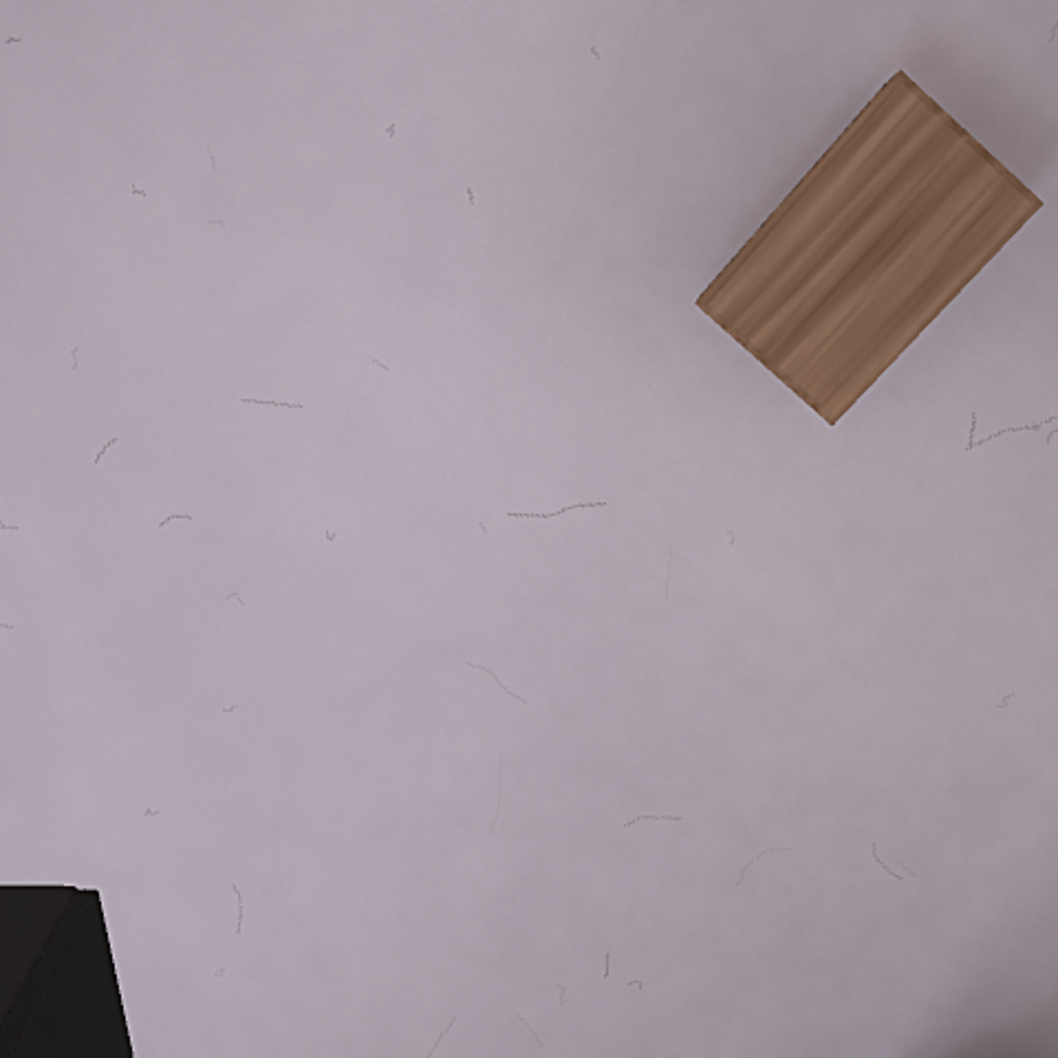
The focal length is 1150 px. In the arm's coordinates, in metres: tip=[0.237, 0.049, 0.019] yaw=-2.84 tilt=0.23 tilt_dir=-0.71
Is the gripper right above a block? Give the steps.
Block: pixel (867, 247)
Spot straight below the gripper: (702, 586)
Offset right in the picture ~ 0.021 m
Offset up in the picture ~ 0.057 m
Picture right, in the arm's axes = (cos(yaw), sin(yaw)) = (cos(-2.84), sin(-2.84)) = (-0.955, -0.297)
Picture up, in the arm's axes = (-sin(yaw), cos(yaw)) = (0.297, -0.955)
Move = offset right * picture right + offset up * picture up = 0.021 * (-0.955, -0.297) + 0.057 * (0.297, -0.955) = (-0.003, -0.061) m
Goal = tip + move = (0.237, 0.049) + (-0.003, -0.061) = (0.234, -0.012) m
Distance to move = sqrt((-0.003)**2 + (-0.061)**2) = 0.061 m
Lined up (within 0.02 m)? 0.061 >= 0.02, so no
